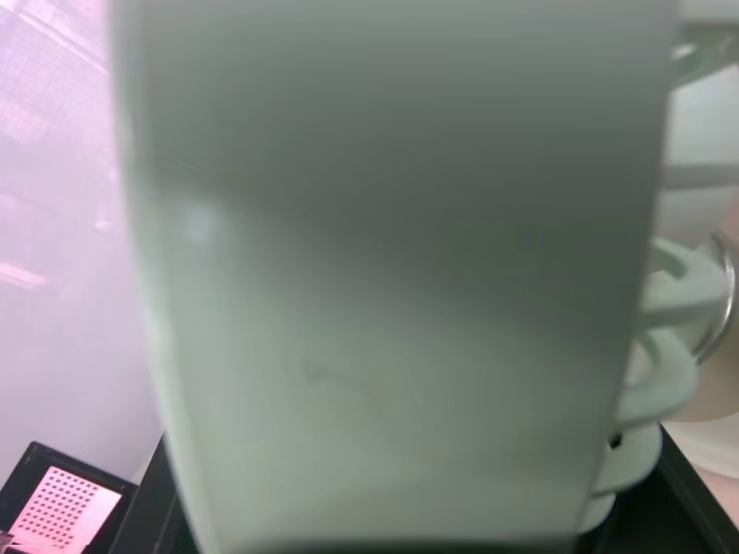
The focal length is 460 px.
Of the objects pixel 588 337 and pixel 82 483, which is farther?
pixel 82 483

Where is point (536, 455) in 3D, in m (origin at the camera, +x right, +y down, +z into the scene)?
(0.022, 0.024, 0.061)

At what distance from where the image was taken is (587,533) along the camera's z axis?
0.068 metres

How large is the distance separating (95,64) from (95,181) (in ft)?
0.486

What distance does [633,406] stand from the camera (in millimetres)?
67

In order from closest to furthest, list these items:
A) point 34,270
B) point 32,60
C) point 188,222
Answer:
point 188,222
point 32,60
point 34,270

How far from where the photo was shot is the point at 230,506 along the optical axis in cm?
6.2

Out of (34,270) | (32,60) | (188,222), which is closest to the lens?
(188,222)

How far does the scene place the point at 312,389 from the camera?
0.183 ft

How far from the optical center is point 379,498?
0.060 m

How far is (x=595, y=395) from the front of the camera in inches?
2.36

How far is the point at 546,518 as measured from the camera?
0.213 feet

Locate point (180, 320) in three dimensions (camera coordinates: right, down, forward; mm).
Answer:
(-22, 5, 53)

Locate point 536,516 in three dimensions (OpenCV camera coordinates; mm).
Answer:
(23, 35, 64)

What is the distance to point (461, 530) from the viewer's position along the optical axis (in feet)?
0.206

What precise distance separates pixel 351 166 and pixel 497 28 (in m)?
0.023

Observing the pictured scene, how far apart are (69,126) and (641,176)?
2.238 ft

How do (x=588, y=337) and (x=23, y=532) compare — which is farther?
(x=23, y=532)

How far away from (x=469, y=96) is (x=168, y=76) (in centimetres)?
5.0

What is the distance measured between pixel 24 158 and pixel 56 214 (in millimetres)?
77

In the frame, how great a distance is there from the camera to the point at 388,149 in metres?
0.051

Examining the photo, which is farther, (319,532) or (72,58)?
(72,58)

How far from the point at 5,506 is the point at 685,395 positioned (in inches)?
31.25
